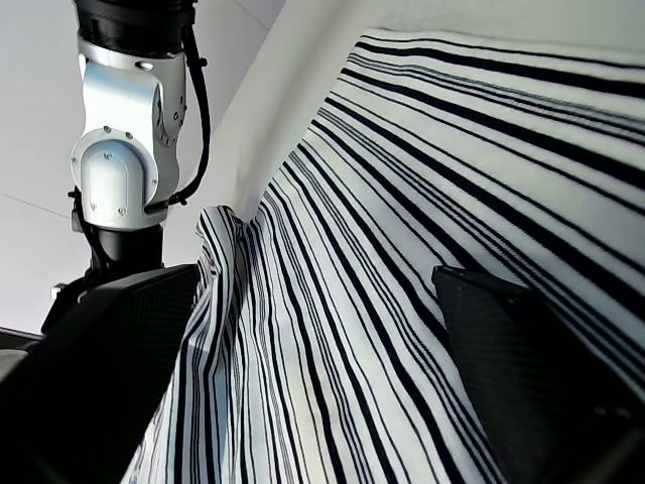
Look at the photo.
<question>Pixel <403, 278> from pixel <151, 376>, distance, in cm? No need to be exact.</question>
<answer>Taking depth into account, pixel <403, 278> and pixel <151, 376> are 10 cm apart.</answer>
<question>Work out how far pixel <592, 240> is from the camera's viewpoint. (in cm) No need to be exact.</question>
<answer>From where the picture was taken, pixel <592, 240> is about 9 cm away.</answer>
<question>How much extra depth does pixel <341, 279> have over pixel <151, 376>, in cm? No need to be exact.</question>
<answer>The distance from the camera to pixel <341, 279> exceeds that to pixel <151, 376> by 9 cm.</answer>
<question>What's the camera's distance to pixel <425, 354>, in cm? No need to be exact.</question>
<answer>In camera coordinates, pixel <425, 354> has a depth of 11 cm.</answer>
